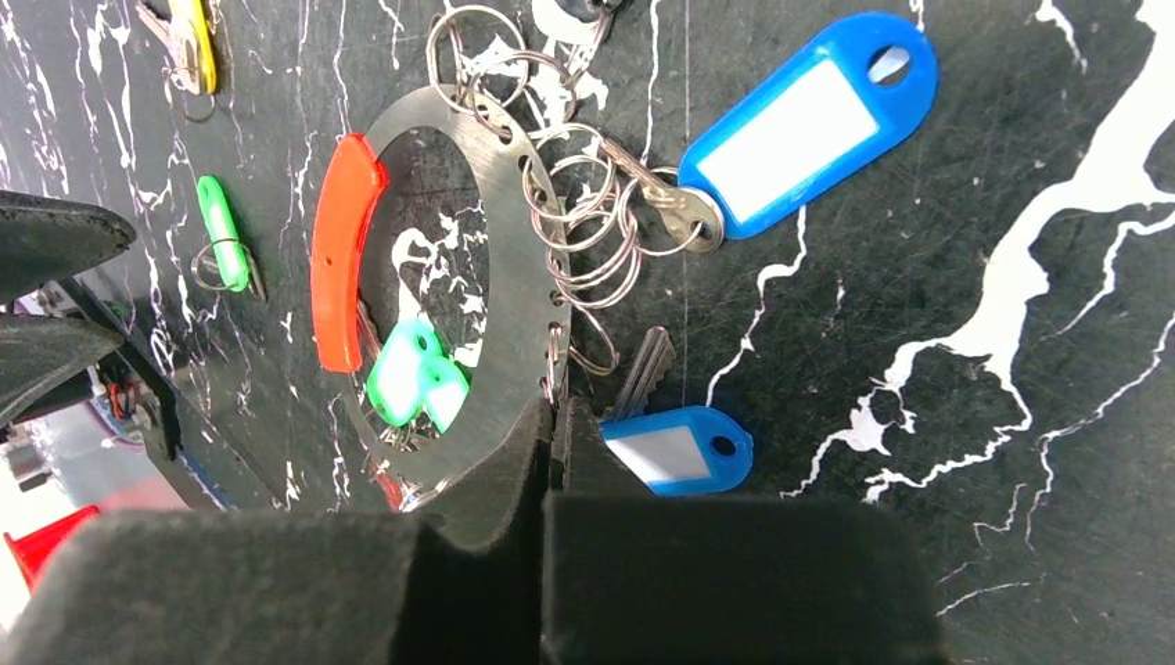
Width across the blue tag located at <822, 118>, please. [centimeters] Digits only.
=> 2.2
